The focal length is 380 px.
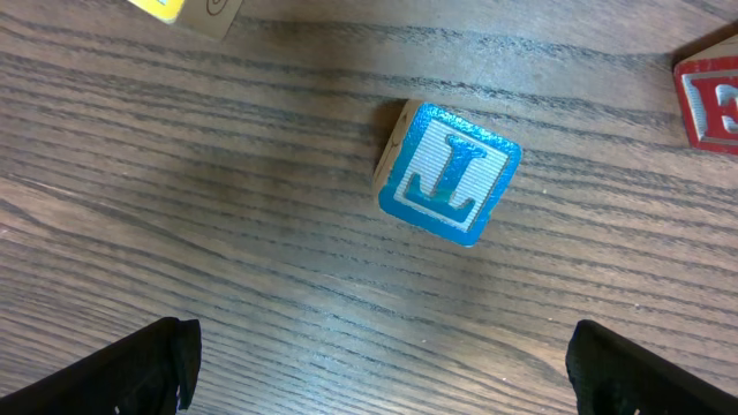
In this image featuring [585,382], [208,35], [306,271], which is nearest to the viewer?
[585,382]

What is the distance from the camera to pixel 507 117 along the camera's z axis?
12.0 centimetres

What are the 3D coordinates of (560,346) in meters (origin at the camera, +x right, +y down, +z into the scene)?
(0.074, 0.054, 0.145)

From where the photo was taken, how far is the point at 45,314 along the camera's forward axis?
139mm

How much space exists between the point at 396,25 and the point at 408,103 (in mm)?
23

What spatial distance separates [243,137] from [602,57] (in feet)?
0.380

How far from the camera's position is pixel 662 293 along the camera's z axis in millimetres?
139

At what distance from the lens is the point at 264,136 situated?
12.1 centimetres

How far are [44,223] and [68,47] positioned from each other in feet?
0.198

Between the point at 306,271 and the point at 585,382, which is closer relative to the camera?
the point at 585,382

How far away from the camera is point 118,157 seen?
0.123m

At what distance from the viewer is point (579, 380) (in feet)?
0.294

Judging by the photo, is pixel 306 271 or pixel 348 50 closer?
pixel 348 50

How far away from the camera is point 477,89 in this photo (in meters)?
0.118

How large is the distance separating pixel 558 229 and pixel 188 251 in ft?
0.430

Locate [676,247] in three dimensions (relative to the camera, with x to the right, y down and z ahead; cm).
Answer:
(11.0, 1.4, 13.4)

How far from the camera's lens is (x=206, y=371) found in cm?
14.7

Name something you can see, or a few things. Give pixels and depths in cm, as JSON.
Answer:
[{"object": "red-faced cube", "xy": [709, 104], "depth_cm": 11.0}]
